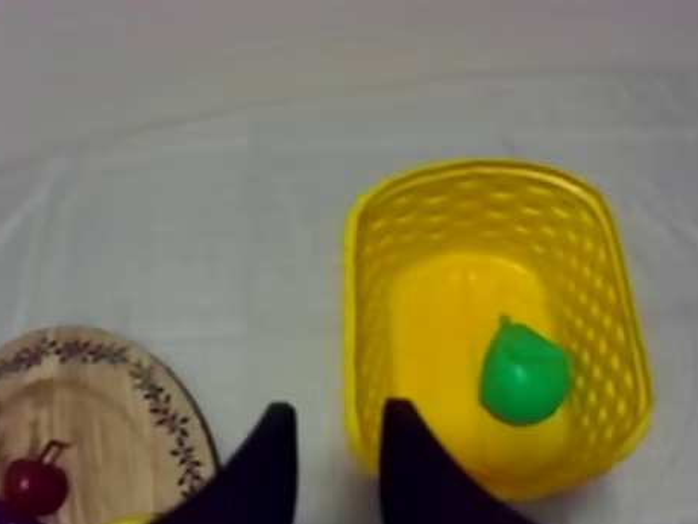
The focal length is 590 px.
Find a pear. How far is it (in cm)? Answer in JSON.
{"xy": [527, 372], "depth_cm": 38.9}
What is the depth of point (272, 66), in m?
0.542
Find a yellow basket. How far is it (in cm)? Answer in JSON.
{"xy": [600, 266], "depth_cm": 38.4}
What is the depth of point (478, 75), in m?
0.574
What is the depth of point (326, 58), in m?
0.543
